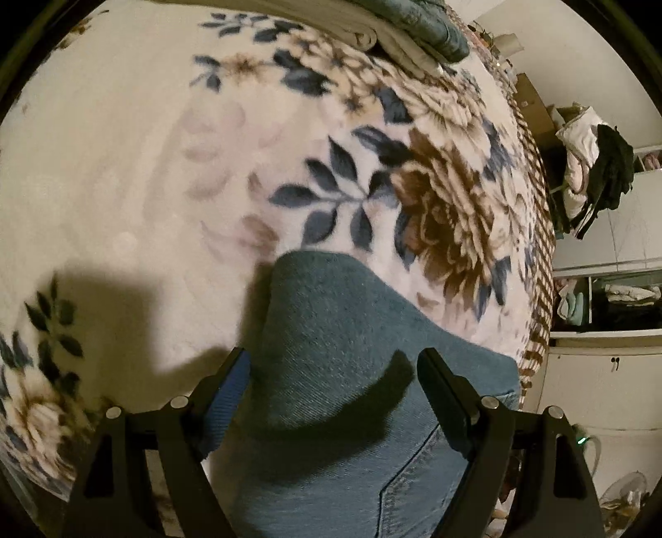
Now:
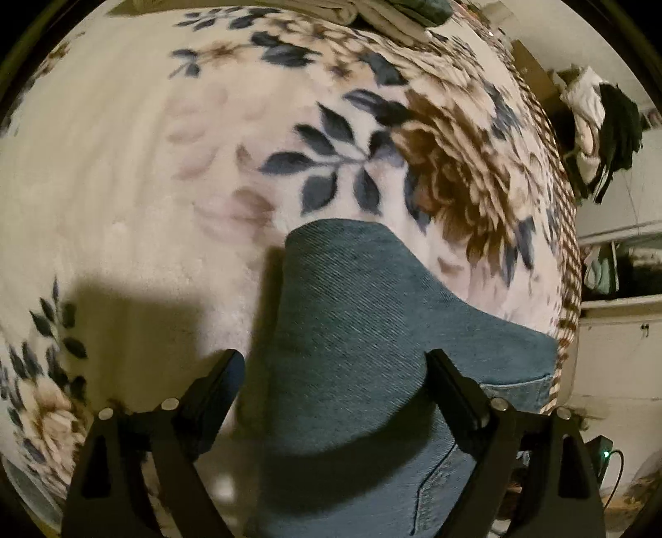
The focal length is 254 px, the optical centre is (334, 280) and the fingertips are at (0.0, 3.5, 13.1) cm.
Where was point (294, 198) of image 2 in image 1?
[297, 230]
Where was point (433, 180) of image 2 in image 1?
[422, 221]
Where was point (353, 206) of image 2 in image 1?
[347, 242]
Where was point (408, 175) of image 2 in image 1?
[400, 215]
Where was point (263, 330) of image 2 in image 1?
[253, 342]
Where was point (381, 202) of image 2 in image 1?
[373, 240]
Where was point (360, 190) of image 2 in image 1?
[355, 228]
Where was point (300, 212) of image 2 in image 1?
[300, 244]
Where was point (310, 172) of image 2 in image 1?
[314, 207]
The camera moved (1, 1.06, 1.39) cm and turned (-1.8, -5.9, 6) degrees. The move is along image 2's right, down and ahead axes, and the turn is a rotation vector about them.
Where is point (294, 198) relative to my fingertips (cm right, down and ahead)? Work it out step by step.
In image 1: (297, 230)
Lens distortion: too large to triangulate
Estimated depth: about 11.5 cm
Right of the camera: about -1.9 cm
Down from the camera: about -3.9 cm
Offset = (right, down, depth) - fingertips = (-1.9, -3.9, 11.5) - (0.0, 3.5, 13.1) = (-1.9, -7.4, -1.6) cm
Between the fingers? no
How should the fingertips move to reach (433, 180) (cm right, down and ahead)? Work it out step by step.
In image 1: (422, 221)
Lens distortion: too large to triangulate
Estimated depth: about 14.5 cm
Right of the camera: about 6.4 cm
Down from the camera: about -6.4 cm
Offset = (right, down, depth) - fingertips = (6.4, -6.4, 14.5) - (0.0, 3.5, 13.1) = (6.4, -9.9, 1.4) cm
Between the fingers? no
